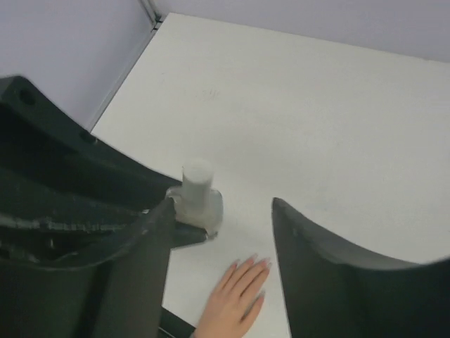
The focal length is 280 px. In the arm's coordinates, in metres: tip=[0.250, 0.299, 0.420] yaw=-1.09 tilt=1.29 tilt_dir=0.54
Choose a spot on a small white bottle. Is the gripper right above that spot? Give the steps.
Small white bottle: pixel (199, 203)
Where the gripper would land: (228, 211)
Gap right in the image ≈ -0.012 m
Gap up in the image ≈ 0.001 m
Image right, in the arm's axes = (cos(yaw), sin(yaw)) = (cos(-1.09), sin(-1.09)) = (0.462, -0.887)
Image up, in the arm's axes = (-sin(yaw), cos(yaw)) = (0.887, 0.462)
Move = gap right × image right + gap up × image up = -0.012 × (0.462, -0.887) + 0.001 × (0.887, 0.462) = (-0.005, 0.011) m
Goal = tip + move = (0.250, 0.299) + (-0.005, 0.011) = (0.245, 0.310) m
Distance to move = √((-0.005)² + 0.011²) = 0.012 m
Lined up (within 0.02 m)? 0.012 < 0.02, so yes
